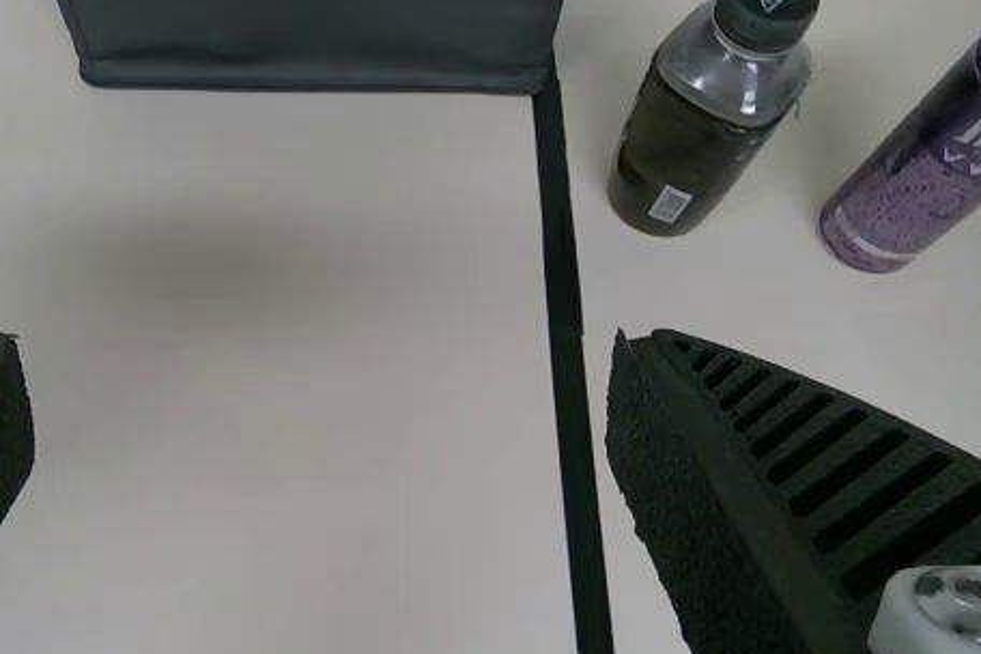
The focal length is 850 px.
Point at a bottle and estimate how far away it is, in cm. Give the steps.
Position in the image: (730, 72)
Edges: (656, 53), (767, 136)
Size in pixels = √((767 - 656)² + (136 - 53)²) = 139 px
Actual size ≈ 6.5 cm
Distance from the camera = focal length × actual size / size in pixels = 850 × 6.5 / 139 = 39.7 cm
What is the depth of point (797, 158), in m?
0.529
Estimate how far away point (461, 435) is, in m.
0.447
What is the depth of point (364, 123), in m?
0.531
